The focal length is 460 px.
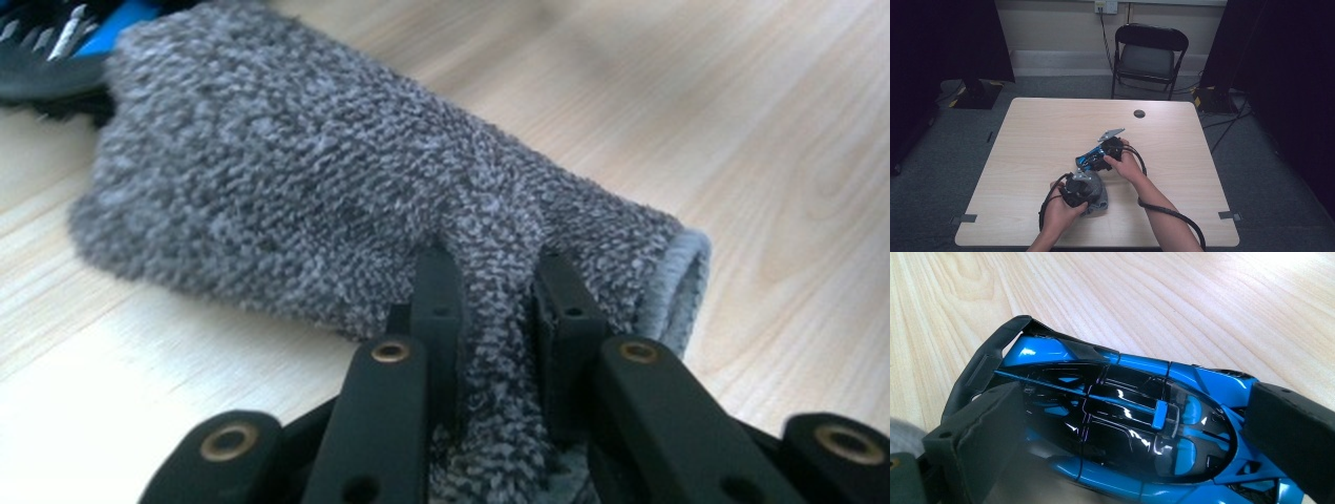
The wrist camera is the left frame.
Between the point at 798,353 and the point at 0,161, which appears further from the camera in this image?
the point at 798,353

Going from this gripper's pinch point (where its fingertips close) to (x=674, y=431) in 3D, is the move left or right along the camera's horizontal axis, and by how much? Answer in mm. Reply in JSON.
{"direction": "right", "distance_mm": 18}

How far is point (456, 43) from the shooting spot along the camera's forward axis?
16.3cm

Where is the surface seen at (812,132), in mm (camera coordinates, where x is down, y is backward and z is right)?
(-50, -188, 153)

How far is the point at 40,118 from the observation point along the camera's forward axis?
0.12 m

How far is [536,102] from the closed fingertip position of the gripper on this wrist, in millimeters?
81

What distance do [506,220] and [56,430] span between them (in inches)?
4.34

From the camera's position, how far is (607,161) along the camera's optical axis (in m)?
0.16

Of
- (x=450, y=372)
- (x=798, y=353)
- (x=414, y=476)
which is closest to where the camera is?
(x=414, y=476)

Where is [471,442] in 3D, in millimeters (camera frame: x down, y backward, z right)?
(32, -77, 4)

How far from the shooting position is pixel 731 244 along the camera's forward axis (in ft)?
0.52

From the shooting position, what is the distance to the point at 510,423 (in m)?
0.08

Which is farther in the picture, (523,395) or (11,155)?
(11,155)

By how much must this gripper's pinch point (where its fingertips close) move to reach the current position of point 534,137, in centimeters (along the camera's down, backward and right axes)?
(-4.7, -4.3, 2.1)

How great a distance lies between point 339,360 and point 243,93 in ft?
0.20

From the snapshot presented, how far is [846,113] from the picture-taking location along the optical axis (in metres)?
0.20

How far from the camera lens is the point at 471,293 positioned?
8.5cm

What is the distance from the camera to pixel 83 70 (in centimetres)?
9.3

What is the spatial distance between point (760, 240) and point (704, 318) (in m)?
0.04

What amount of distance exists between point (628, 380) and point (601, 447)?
0.049 feet

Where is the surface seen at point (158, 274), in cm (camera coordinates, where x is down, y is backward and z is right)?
(0.4, -8.4, -5.3)

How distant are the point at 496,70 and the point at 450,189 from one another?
8.9 cm

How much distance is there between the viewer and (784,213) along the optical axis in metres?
0.17

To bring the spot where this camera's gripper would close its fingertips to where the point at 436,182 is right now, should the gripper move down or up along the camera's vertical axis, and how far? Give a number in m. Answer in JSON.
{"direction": "up", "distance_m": 0.022}

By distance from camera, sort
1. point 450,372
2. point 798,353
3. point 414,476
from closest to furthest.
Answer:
1. point 414,476
2. point 450,372
3. point 798,353

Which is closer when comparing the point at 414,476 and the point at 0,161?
the point at 414,476

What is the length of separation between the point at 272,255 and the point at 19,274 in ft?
0.24
